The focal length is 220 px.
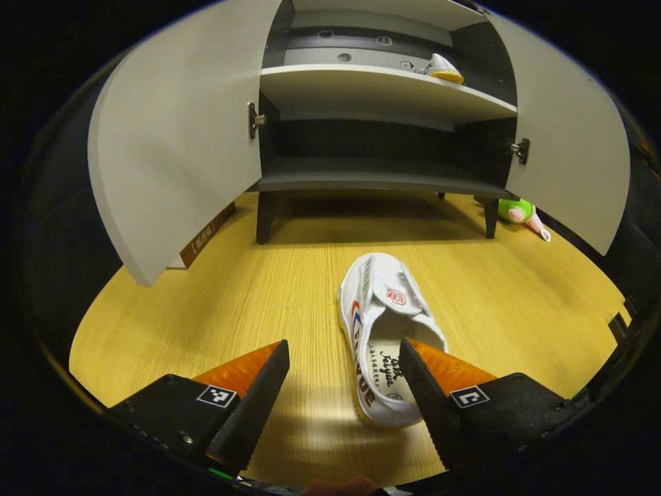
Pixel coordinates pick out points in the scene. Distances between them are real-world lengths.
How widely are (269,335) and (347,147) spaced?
0.484 metres

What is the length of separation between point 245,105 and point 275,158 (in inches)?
10.12

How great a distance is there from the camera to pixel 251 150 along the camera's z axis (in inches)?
9.93

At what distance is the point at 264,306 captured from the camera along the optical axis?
255mm

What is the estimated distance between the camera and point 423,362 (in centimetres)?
10.5

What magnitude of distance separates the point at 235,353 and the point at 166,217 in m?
0.167

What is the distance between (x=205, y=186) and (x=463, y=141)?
0.577 metres

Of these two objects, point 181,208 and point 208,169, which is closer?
point 181,208

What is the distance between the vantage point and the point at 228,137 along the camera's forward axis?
0.184 meters

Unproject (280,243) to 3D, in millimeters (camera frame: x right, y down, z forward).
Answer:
(-88, -9, 380)

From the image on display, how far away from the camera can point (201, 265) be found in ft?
1.051

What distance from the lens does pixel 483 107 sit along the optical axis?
245 mm

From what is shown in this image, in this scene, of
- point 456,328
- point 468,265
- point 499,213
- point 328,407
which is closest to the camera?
point 328,407

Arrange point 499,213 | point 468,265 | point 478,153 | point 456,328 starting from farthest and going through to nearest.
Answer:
point 499,213 > point 478,153 > point 468,265 > point 456,328

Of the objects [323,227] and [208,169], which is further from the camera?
[323,227]

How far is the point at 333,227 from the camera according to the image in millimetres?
426

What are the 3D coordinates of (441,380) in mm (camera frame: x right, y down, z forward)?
(55, 78, 83)

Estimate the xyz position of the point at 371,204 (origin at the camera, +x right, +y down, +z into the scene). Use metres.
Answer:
(0.099, -0.120, 0.520)

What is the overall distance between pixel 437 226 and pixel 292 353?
0.388 metres

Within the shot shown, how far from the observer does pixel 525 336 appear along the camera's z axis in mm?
173

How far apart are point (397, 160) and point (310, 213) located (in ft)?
0.811

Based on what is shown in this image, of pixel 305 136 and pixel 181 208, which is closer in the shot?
pixel 181 208

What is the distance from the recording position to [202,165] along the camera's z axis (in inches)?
5.89
